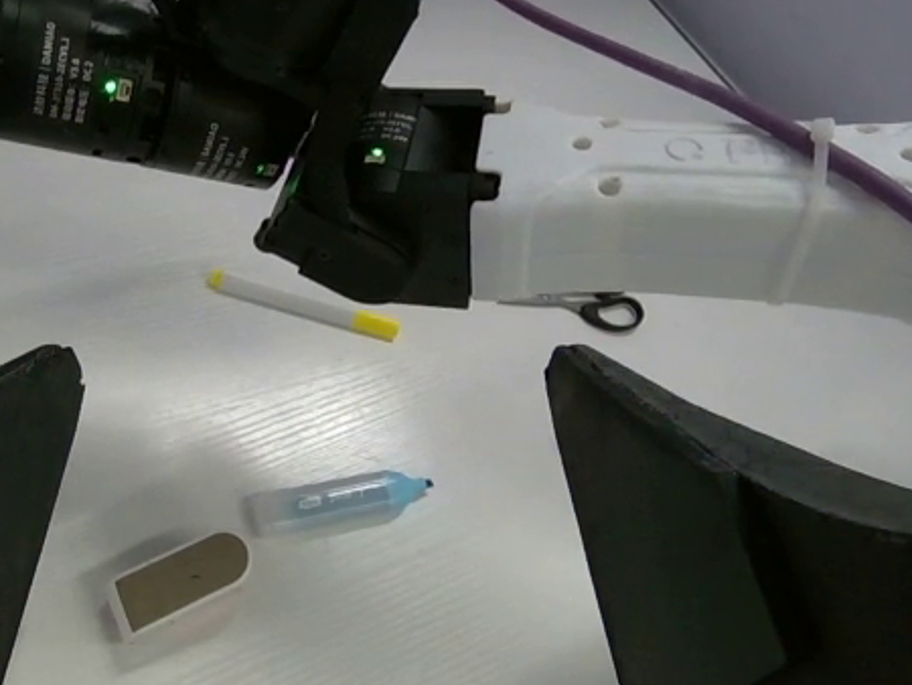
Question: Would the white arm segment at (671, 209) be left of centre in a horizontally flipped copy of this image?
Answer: Yes

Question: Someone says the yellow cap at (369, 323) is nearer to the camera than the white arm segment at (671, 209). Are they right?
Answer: No

